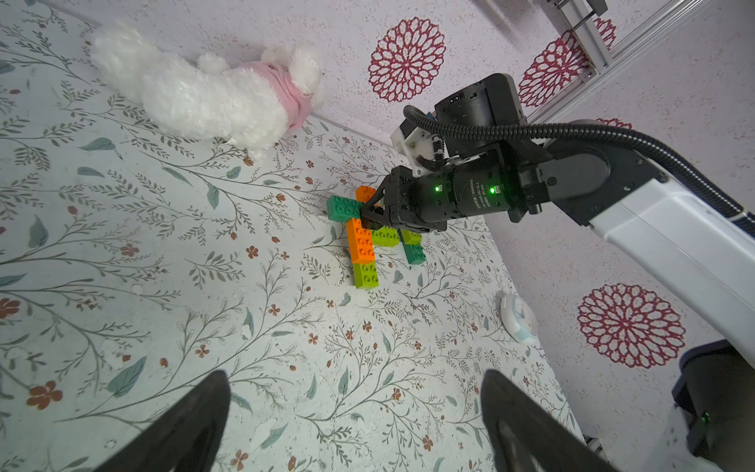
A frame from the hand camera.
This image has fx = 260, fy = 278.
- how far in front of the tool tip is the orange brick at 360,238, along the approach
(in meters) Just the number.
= 0.305
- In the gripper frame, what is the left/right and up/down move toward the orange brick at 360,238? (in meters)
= 0.002 right, 0.106 down
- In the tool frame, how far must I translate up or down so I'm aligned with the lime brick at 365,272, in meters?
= 0.151 down
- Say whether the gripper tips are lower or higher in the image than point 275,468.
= higher
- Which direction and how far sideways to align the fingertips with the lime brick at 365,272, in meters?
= 0.010 right
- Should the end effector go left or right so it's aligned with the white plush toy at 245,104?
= left
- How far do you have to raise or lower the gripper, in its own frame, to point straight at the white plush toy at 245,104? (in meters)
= 0.074 up
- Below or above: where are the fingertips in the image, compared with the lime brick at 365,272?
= below
